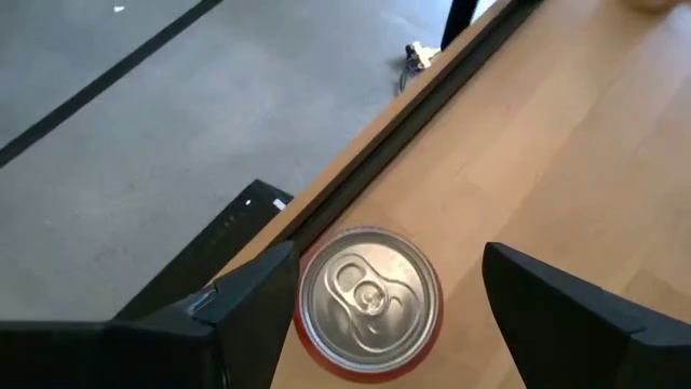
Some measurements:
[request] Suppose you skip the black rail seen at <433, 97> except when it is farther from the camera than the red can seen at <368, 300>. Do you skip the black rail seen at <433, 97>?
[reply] no
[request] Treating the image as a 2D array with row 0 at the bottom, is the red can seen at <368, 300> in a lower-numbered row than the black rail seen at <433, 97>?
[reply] yes
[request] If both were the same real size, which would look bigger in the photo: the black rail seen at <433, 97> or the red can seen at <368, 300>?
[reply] the red can
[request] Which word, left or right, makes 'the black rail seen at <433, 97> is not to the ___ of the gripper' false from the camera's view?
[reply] right
